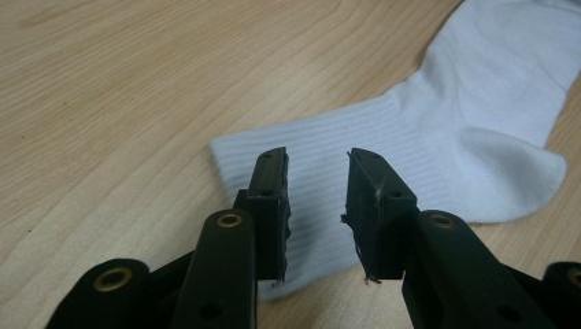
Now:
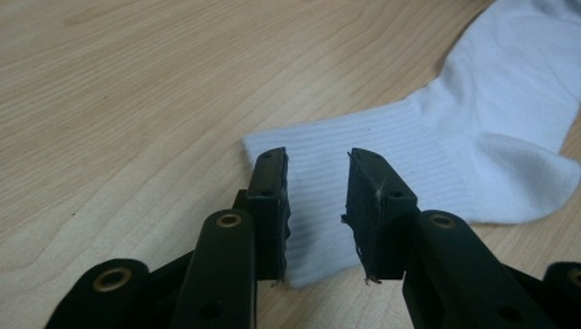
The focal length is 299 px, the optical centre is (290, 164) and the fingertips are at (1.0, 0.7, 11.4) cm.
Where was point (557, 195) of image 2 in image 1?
[542, 191]
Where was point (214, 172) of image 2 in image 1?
[182, 179]
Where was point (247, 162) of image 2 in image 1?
[215, 167]
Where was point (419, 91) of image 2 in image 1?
[399, 85]
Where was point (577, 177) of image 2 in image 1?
[562, 172]
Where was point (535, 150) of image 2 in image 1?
[519, 144]
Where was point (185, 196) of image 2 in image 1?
[151, 207]
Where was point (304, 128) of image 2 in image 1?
[278, 129]
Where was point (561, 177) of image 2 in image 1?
[545, 172]
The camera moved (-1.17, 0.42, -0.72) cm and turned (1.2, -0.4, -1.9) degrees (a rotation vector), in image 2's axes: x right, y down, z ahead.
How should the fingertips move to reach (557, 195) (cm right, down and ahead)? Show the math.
Same point in image 1: (542, 191)
Lens distortion: small
With the camera's turn undone = (542, 191) rotated by (-1.2, 0.4, 1.9) degrees = (545, 206)
Disparity in x = 545 - 557 = -12 px
Pixels from centre = 545 - 290 = 255 px
Depth = (focal length * move right - pixels from centre * move ahead) / disparity = (299 * (-1.17) - 255 * (-0.72)) / (-12) = (-349.83 - (-183.6)) / (-12) = -166.23 / (-12) = 13.9 cm
Right of the camera: about 12.6 cm
Down from the camera: about 1.4 cm
Offset = (right, down, depth) - fingertips = (12.6, 1.4, 13.9) - (1.0, 0.7, 11.4) = (11.6, 0.7, 2.5) cm
Between the fingers? no
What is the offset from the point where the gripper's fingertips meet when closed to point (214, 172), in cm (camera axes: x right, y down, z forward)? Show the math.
Same point in image 1: (182, 179)
Lens distortion: small
With the camera's turn undone = (182, 179) rotated by (-1.2, 0.4, 1.9) degrees = (184, 182)
Disparity in x = 184 - 214 = -30 px
Pixels from centre = 184 - 290 = -106 px
Depth = (focal length * move right - pixels from centre * move ahead) / disparity = (299 * (-1.17) - (-106) * (-0.72)) / (-30) = (-349.83 - 76.32) / (-30) = -426.15 / (-30) = 14.2 cm
Right of the camera = (x - centre x) * depth / focal length = (214 - 290) * 14.2 / 299 = -3.6 cm
Down from the camera = (y - centre y) * depth / focal length = (172 - 164) * 14.2 / 299 = 0.4 cm
Offset = (right, down, depth) - fingertips = (-3.6, 0.4, 14.2) - (1.0, 0.7, 11.4) = (-4.6, -0.3, 2.8) cm
Between the fingers? no
